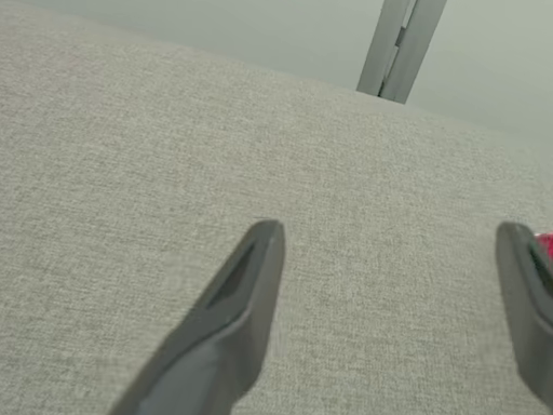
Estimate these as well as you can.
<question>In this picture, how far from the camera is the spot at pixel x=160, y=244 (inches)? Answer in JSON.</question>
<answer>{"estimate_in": 9.5}</answer>
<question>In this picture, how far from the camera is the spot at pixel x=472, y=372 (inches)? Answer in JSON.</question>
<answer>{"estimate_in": 8.4}</answer>
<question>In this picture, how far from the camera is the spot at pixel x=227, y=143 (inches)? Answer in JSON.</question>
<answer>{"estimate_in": 12.2}</answer>
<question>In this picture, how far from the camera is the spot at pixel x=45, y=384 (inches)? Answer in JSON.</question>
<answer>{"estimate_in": 7.3}</answer>
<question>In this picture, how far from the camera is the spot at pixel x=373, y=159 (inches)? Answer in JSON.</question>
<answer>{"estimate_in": 13.1}</answer>
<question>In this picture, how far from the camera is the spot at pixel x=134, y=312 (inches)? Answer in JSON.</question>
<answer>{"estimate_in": 8.3}</answer>
